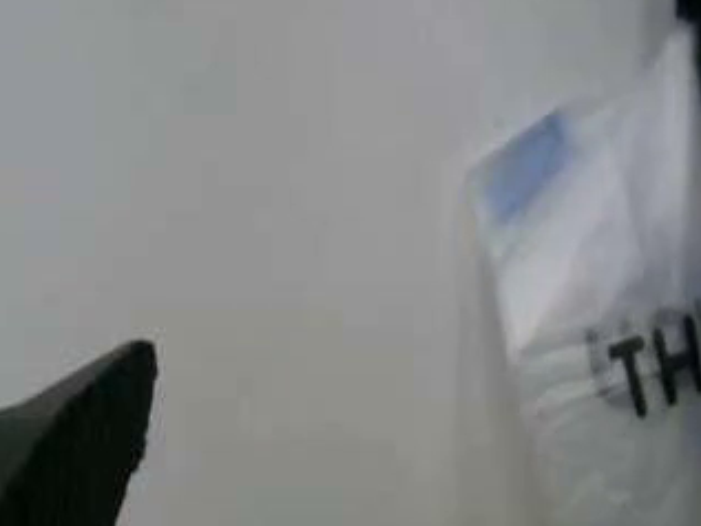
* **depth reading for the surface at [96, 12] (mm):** 341
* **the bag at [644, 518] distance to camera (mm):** 322
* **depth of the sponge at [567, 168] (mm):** Sponge not visible
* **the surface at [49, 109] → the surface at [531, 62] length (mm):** 227
